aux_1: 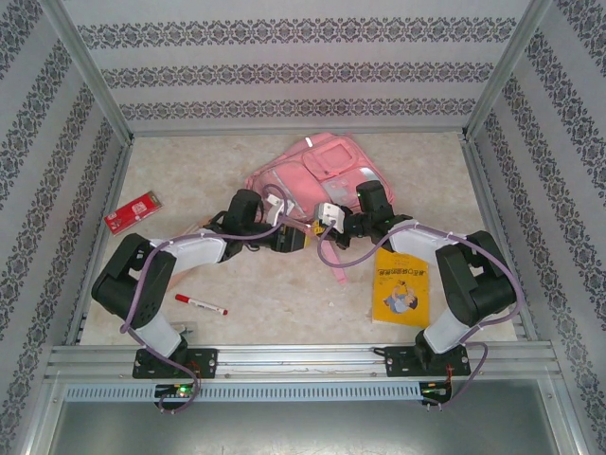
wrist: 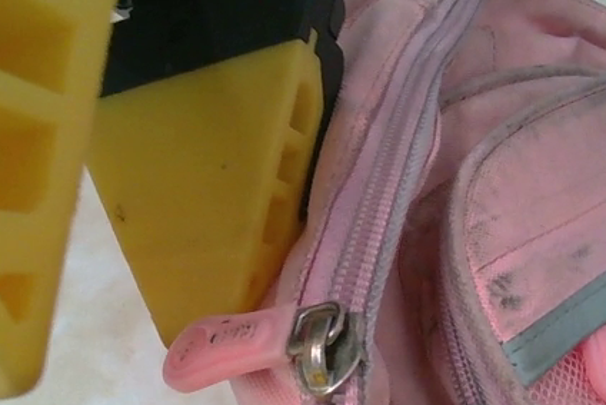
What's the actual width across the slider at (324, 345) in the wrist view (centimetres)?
The slider at (324, 345) in the wrist view: about 1.1 centimetres.

